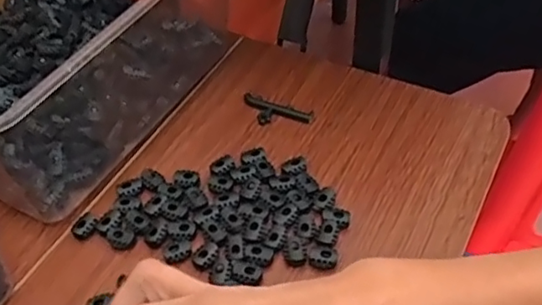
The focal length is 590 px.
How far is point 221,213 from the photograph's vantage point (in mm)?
469

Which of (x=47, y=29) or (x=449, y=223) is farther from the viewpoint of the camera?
(x=47, y=29)

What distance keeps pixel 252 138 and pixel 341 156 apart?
0.267 feet

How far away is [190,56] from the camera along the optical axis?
1.850 feet

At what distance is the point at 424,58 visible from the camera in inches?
31.93

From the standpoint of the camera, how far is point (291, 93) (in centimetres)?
56.3

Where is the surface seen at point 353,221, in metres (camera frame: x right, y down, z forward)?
(0.065, 0.054, 0.463)

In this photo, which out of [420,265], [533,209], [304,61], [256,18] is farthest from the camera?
[533,209]

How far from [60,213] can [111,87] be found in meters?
0.126

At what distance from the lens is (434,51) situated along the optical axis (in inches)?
31.28

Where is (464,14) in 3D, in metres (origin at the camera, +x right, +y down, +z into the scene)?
(0.236, -0.168, 0.733)

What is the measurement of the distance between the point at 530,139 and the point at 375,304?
0.618m

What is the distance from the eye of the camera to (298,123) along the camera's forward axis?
0.542m

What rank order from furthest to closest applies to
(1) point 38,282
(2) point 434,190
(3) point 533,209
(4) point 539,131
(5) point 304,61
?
(3) point 533,209
(4) point 539,131
(5) point 304,61
(2) point 434,190
(1) point 38,282

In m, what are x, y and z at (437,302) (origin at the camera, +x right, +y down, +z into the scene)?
(0.082, 0.074, 0.290)

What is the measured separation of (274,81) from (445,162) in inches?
7.05

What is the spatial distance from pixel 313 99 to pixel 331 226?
5.91 inches

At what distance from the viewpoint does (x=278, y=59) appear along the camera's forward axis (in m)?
0.608

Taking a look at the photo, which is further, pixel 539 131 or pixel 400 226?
pixel 539 131

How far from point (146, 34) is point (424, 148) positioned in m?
0.284

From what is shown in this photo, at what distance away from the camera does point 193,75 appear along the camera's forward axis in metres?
0.561

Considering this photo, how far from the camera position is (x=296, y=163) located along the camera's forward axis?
1.642 ft
